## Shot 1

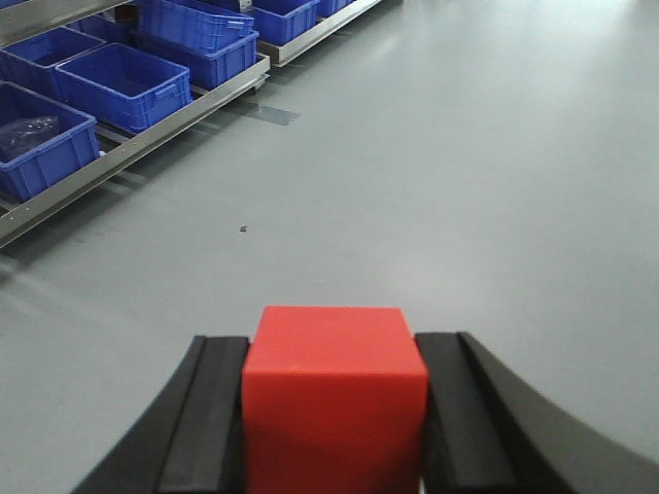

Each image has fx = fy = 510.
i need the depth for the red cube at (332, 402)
0.10 m.

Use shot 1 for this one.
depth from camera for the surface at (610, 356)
1.31 m.

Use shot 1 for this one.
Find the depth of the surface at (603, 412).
1.19 m.

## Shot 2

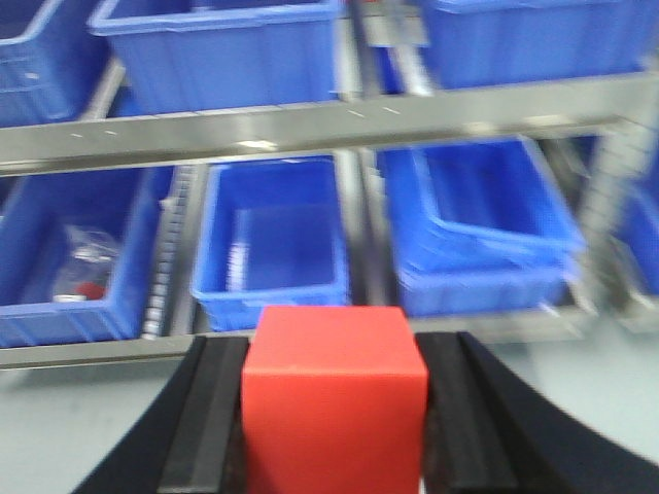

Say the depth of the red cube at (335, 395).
0.09 m.

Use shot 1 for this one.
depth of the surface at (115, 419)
1.26 m.

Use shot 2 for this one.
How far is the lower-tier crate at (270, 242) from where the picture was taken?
1.37 m.

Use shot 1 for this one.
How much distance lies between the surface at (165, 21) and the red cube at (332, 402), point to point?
2.38 m.

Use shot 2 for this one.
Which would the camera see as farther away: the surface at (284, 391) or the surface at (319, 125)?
The surface at (319, 125).

